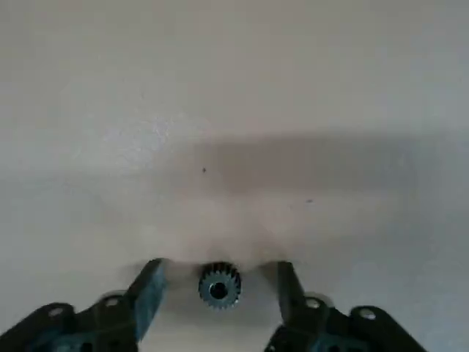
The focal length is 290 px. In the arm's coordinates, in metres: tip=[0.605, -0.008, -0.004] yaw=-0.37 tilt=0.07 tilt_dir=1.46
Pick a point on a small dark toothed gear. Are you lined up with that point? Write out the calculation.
Small dark toothed gear: pixel (220, 279)
Where the gripper would land: (220, 272)
Offset right in the picture: about 0.001 m
Offset up in the picture: about 0.001 m
Picture right, in the arm's axes = (cos(yaw), sin(yaw)) = (cos(-0.37), sin(-0.37)) = (0.932, -0.362)
Picture up, in the arm's axes = (-sin(yaw), cos(yaw)) = (0.362, 0.932)
Move = offset right * picture right + offset up * picture up = 0.001 * (0.932, -0.362) + 0.001 * (0.362, 0.932) = (0.001, 0.001) m
New position = tip + move = (0.605, -0.008) + (0.001, 0.001) = (0.606, -0.007) m
Length of the move = sqrt(0.001^2 + 0.001^2) = 0.001 m
Lined up (within 0.02 m)? 0.001 < 0.02, so yes
